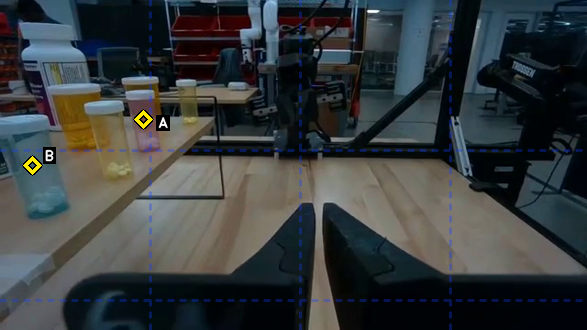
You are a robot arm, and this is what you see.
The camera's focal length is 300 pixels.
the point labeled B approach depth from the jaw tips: 74 millimeters
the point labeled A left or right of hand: left
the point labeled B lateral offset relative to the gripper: 173 millimeters to the left
